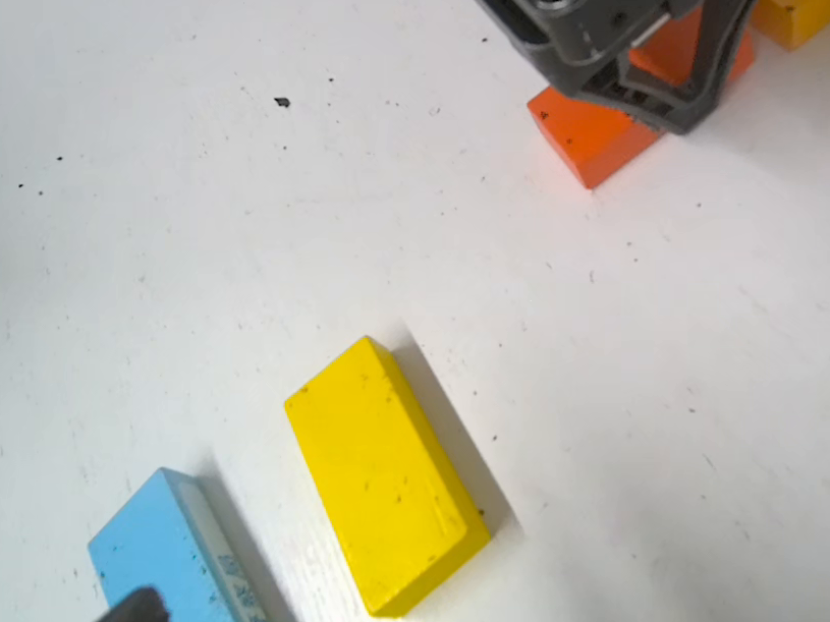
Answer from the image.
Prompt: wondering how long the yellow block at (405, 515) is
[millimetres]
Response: 60 mm

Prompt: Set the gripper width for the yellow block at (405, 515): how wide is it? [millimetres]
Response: 32 mm

